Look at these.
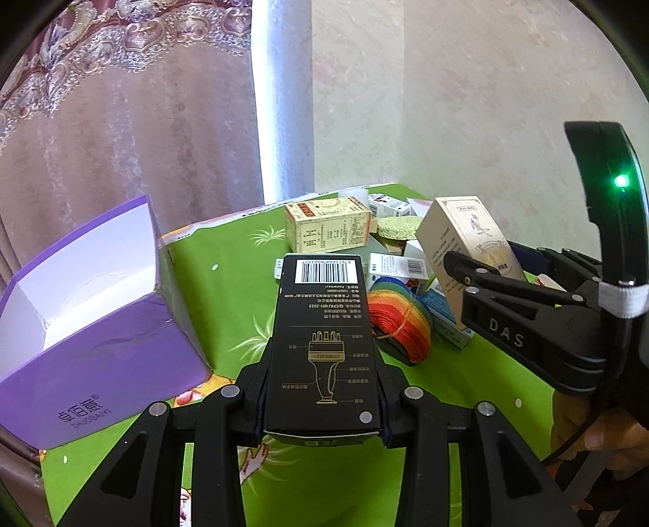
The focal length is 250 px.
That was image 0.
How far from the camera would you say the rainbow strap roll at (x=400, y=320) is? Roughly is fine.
0.20 meters.
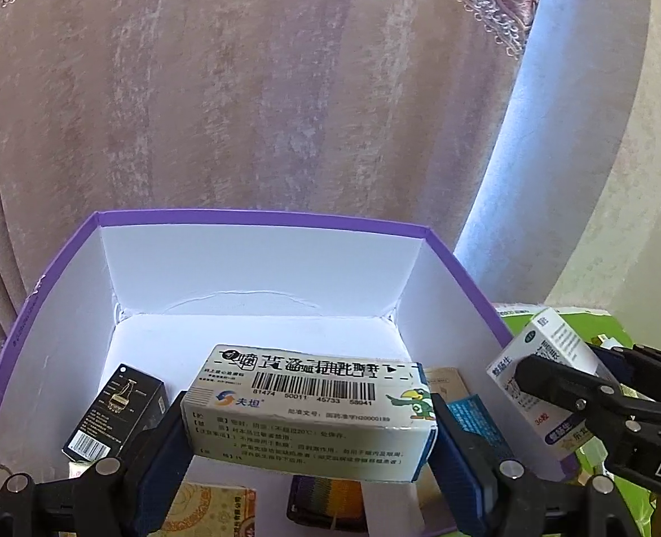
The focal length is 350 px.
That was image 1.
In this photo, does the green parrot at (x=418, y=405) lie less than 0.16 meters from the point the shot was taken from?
Yes.
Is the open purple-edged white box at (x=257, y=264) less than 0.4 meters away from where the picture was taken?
Yes.
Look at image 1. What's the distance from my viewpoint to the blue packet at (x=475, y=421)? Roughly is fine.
0.19 meters.
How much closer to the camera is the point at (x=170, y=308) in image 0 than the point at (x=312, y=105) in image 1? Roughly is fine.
0.30 meters.
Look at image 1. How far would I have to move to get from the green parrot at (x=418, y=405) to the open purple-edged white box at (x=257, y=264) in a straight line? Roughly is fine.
0.21 meters.
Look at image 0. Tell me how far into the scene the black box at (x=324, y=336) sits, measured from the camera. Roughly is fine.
0.09 meters.
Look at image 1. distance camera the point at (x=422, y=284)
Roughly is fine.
0.30 meters.
